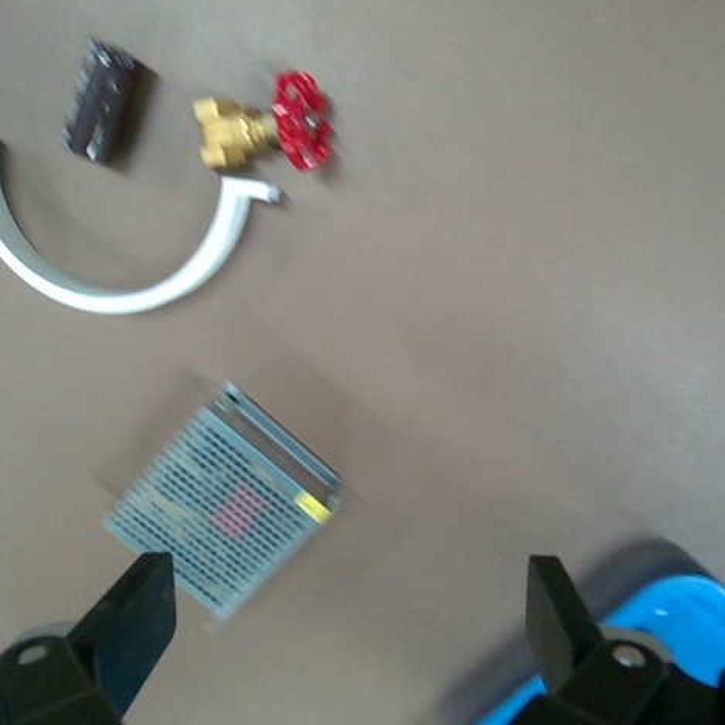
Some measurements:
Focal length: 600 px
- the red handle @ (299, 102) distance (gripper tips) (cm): 25
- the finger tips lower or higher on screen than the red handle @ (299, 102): lower
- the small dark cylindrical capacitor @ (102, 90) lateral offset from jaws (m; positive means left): +0.15
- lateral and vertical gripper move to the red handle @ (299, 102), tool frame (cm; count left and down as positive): +4, -18
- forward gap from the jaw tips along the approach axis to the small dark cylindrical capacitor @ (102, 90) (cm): 18
